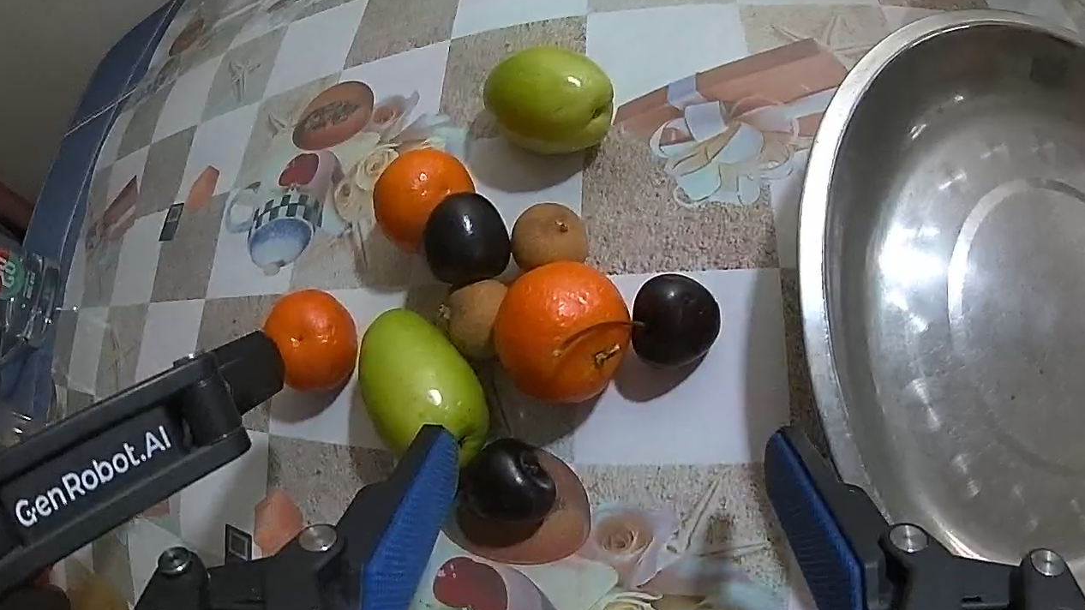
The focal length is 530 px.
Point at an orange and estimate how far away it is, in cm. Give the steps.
Location: (564, 324)
Edges: (529, 395), (593, 268)
Size in pixels = √((593 − 529)² + (395 − 268)²) = 142 px
Physical size ≈ 4.0 cm
Depth = focal length × physical size / size in pixels = 530 × 4.0 / 142 = 14.9 cm
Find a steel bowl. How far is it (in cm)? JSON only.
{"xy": [1035, 328], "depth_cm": 14.2}
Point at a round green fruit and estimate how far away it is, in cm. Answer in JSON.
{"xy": [549, 100], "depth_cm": 16.6}
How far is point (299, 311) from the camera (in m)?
0.165
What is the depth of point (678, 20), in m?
0.206
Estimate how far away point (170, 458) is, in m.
0.070
